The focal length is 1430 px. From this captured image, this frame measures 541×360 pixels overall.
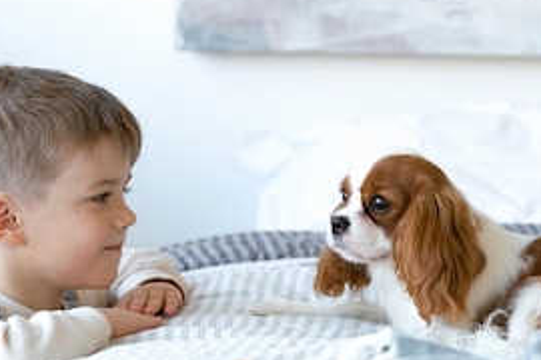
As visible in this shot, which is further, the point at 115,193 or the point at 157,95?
the point at 157,95

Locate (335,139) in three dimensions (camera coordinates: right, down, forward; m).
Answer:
(0.11, -0.07, 2.42)

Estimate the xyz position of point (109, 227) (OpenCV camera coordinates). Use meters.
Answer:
(-0.17, 0.05, 1.54)

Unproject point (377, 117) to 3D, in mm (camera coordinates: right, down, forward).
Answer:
(186, -110, 2489)

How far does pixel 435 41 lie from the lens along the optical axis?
2.61 metres

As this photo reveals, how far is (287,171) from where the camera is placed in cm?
243

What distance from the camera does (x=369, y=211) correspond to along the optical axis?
1.51m

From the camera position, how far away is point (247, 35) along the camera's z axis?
265cm

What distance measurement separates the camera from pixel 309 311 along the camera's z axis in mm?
1594

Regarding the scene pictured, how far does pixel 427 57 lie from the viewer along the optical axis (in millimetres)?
2641

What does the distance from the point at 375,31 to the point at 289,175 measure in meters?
0.38

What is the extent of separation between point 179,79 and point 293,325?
1249 millimetres

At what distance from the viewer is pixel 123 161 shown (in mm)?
1560

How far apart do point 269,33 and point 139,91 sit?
0.28 metres

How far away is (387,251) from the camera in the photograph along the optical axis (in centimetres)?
151

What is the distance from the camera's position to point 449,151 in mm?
2327

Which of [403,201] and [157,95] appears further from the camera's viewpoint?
[157,95]

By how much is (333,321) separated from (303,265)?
0.77ft

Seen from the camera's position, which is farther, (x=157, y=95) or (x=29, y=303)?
(x=157, y=95)

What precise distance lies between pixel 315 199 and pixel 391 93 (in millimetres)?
466

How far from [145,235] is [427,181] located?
134 cm
